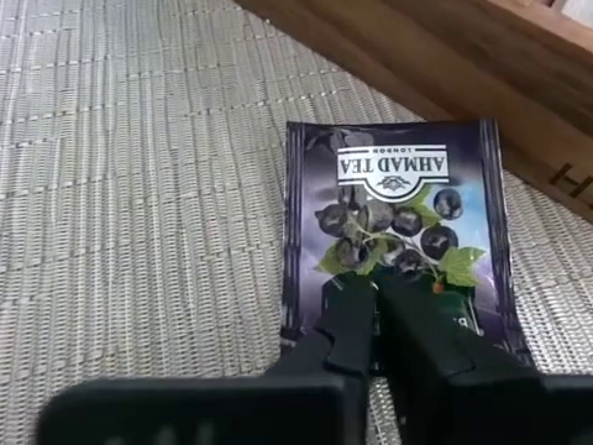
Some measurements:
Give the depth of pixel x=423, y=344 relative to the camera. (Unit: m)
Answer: about 0.067 metres
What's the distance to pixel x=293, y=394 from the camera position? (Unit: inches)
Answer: about 1.4 inches
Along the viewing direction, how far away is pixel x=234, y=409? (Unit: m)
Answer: about 0.036 metres
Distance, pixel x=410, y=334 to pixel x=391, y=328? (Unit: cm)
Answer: about 1.3 centimetres
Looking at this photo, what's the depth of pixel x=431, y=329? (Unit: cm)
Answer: about 7.1 centimetres
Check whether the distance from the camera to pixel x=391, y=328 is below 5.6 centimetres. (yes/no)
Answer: no
